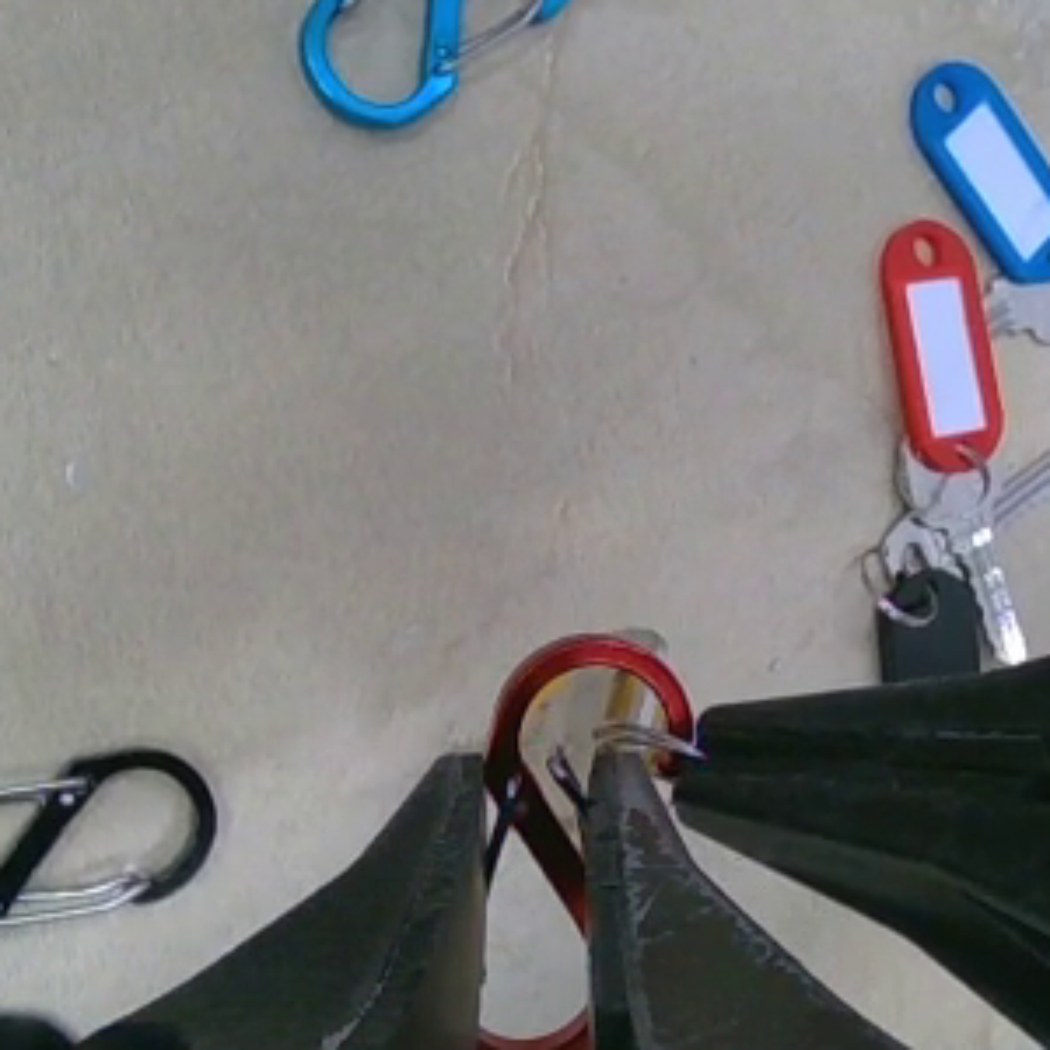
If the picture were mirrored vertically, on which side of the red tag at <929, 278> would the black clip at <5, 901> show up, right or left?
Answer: left
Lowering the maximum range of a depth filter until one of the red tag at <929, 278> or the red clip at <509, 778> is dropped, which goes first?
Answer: the red tag
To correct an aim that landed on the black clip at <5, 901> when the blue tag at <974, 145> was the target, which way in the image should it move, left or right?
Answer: right
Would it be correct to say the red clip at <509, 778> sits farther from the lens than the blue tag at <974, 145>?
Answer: no
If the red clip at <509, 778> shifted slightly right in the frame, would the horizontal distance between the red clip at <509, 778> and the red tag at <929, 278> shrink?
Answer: yes
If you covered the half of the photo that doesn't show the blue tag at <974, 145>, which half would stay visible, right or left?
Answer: right
